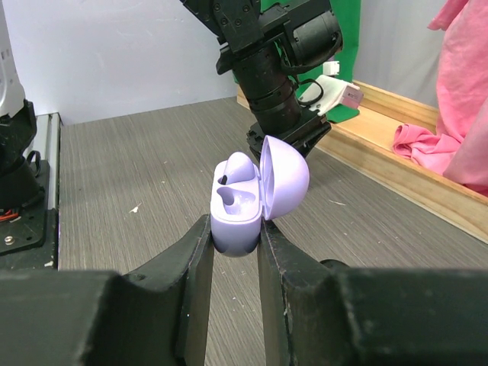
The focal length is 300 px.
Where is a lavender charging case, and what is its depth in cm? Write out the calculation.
Pixel: (270, 191)
Opposite edges: (211, 232), (294, 149)
Apparent size = √((294 - 211)² + (232 - 149)²) = 117 px
Actual size ≈ 4.6 cm
Distance = focal length · actual size / apparent size = 300 · 4.6 / 117 = 11.8 cm
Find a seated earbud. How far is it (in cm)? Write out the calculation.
Pixel: (239, 167)
Opposite edges: (224, 170), (253, 164)
Apparent size = √((253 - 224)² + (170 - 164)²) = 30 px
Actual size ≈ 1.3 cm
Distance = focal length · actual size / apparent size = 300 · 1.3 / 30 = 13.0 cm
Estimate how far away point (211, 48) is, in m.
0.709
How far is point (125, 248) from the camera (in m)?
0.368
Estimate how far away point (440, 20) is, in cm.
51.6
